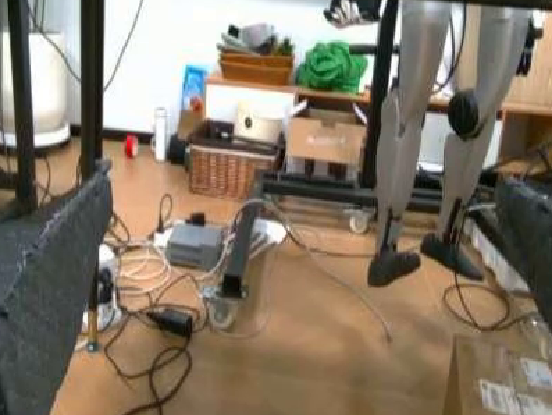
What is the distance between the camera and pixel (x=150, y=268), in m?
1.61 m
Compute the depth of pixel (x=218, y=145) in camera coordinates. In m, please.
2.18 m
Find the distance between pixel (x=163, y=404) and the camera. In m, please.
1.10 m
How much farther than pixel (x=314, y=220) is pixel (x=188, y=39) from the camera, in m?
0.55 m
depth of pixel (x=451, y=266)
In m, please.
1.37 m
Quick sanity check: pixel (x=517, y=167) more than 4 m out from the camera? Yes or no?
No
